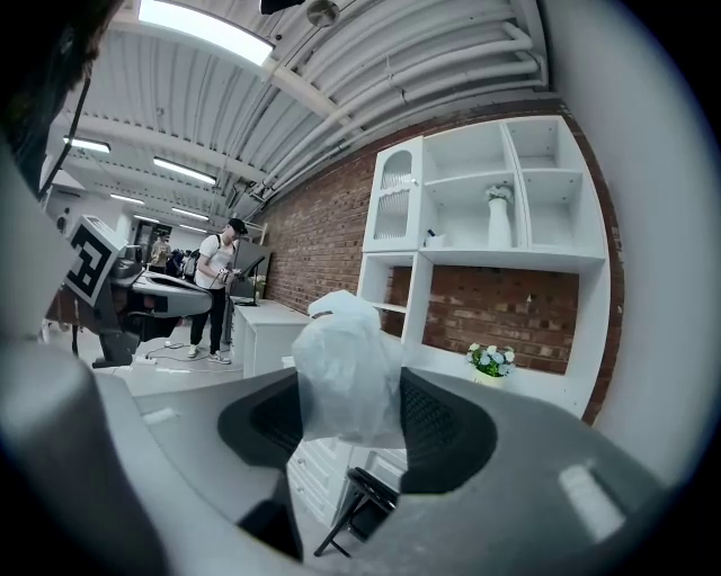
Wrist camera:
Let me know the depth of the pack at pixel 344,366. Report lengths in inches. 3.0 in from the camera.
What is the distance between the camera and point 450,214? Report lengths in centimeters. It's about 80.3 cm away.
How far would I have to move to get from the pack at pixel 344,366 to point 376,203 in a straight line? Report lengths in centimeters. About 89.4 cm, straight-line.
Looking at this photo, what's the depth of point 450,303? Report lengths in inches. That's 32.6 in.
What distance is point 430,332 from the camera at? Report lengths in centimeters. 87.0 cm, roughly.
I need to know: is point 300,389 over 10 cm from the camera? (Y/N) N.
